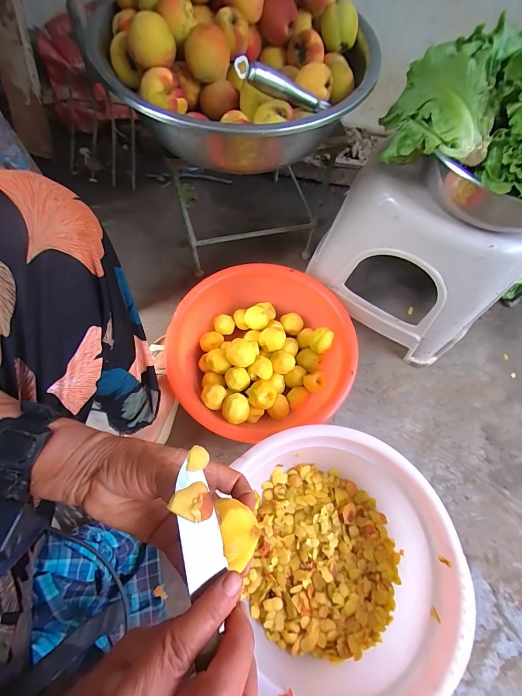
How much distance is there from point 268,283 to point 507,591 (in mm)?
715

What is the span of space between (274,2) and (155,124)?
251 mm

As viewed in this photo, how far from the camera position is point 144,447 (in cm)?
24.3

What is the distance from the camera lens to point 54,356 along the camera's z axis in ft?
0.912

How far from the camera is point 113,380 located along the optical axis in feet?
1.237

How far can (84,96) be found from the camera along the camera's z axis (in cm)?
77.2

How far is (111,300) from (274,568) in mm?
489

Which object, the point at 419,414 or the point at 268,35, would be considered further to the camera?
the point at 419,414

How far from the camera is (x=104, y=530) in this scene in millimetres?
440

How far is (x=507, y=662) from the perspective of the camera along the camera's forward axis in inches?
18.87

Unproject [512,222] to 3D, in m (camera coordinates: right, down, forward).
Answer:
(0.341, -0.170, 0.404)

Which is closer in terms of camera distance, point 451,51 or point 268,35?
point 451,51

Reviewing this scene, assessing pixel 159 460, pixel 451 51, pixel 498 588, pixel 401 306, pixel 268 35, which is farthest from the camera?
pixel 401 306

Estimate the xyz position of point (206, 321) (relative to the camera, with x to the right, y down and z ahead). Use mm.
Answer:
(-120, -57, 655)

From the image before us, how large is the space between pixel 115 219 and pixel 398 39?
0.860m

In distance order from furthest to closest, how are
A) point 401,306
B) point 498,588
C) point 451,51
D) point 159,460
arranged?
point 401,306 → point 498,588 → point 451,51 → point 159,460

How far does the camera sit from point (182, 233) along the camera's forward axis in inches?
30.88

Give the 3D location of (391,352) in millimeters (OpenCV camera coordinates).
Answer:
(307, 11, 702)

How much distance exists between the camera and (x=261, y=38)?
413 millimetres

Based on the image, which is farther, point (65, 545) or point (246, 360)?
point (246, 360)

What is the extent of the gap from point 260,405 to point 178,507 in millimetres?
374

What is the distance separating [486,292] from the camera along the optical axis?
0.491 m

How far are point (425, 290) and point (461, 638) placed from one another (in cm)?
67.4
